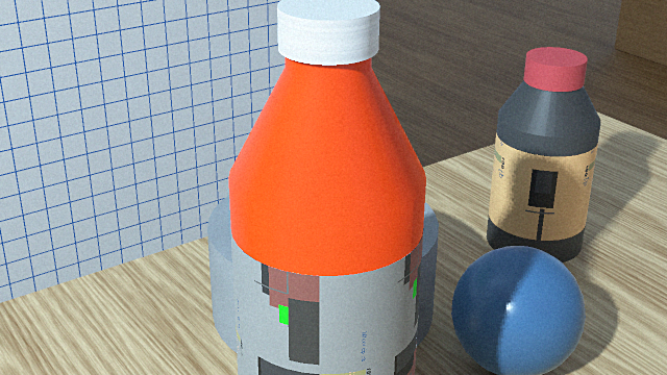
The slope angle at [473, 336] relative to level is 89 degrees.
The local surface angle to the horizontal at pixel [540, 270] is 22 degrees.
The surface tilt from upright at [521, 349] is 0 degrees.
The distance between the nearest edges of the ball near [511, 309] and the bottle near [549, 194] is 60 mm.
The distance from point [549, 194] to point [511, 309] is 112 mm.
